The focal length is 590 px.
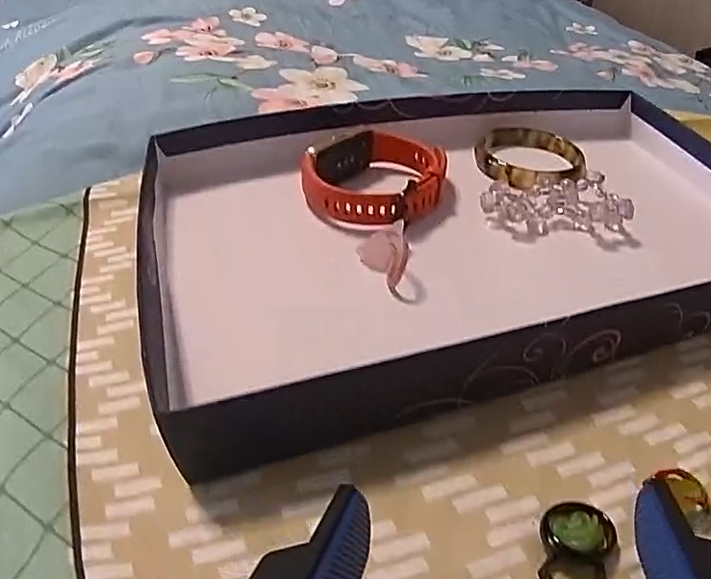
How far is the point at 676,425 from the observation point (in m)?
0.17

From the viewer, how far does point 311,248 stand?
0.26m

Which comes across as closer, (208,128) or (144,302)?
(144,302)

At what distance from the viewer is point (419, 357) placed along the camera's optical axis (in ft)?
0.53

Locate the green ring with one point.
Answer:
(574, 533)

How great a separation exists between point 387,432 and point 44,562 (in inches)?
4.56

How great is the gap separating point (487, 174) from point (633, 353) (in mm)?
138

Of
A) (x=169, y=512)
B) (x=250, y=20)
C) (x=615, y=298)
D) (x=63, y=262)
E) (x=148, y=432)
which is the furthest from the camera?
(x=250, y=20)

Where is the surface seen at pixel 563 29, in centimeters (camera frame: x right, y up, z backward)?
(35.5, 48.8, -97.1)

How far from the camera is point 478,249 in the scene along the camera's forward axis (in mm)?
253

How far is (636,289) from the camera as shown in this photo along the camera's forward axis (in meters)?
0.23

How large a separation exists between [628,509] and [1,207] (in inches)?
18.95

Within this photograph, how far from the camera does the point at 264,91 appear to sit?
0.55m

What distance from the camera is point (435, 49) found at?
2.752ft

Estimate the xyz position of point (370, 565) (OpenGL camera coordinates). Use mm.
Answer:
(1, -72, -145)

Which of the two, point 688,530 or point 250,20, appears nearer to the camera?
point 688,530

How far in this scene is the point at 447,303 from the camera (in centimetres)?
22.5

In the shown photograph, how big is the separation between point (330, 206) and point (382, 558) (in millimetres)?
158
